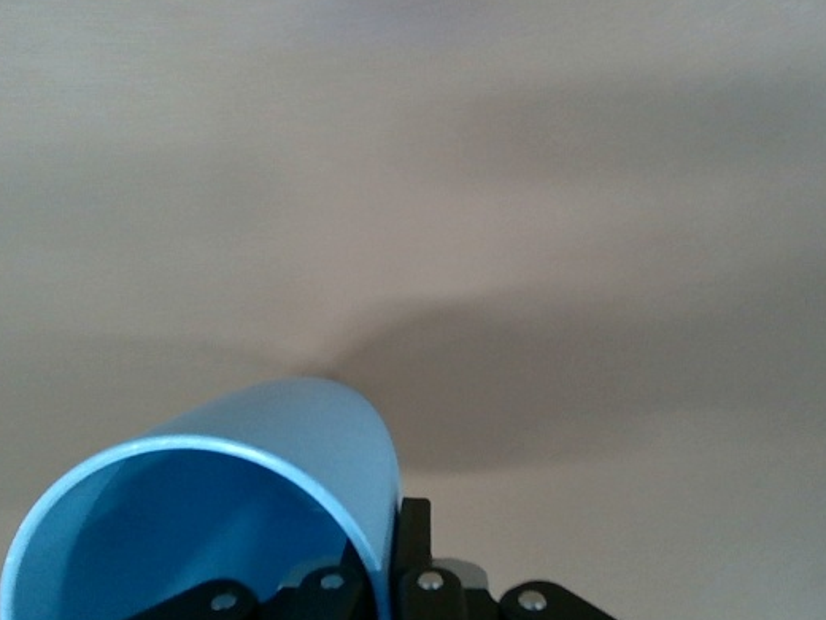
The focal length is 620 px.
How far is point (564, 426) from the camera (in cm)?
24.8
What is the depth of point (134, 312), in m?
0.230
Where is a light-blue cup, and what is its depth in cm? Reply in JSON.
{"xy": [253, 488], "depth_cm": 20.5}
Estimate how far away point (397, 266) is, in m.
0.224
